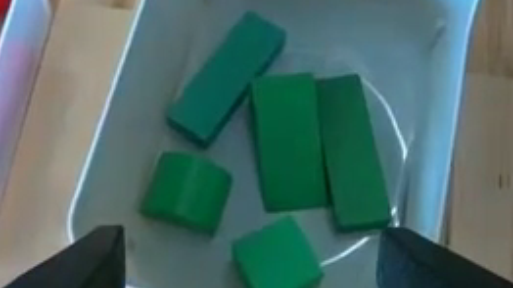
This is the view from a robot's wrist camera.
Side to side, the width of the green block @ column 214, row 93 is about 0.026m.
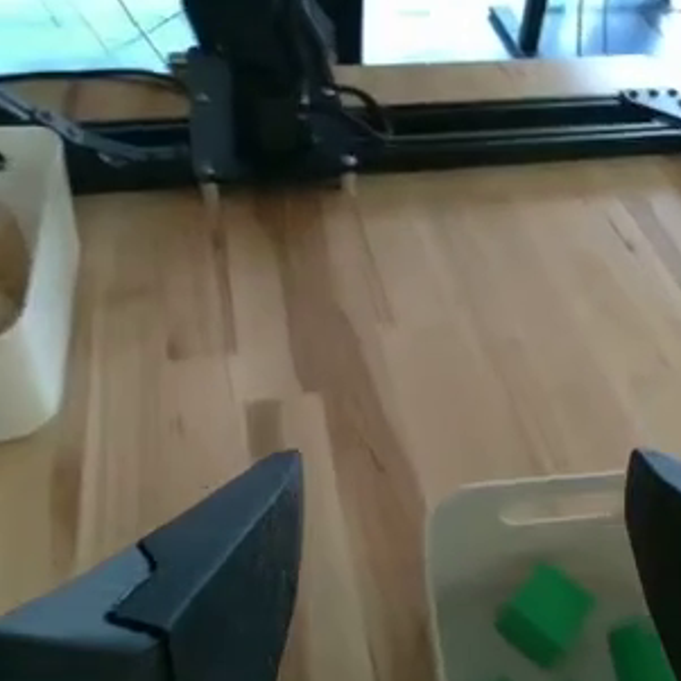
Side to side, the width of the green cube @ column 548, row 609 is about 0.031m.
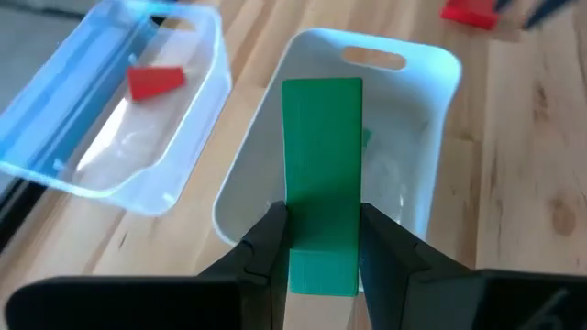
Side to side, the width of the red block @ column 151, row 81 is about 0.032m.
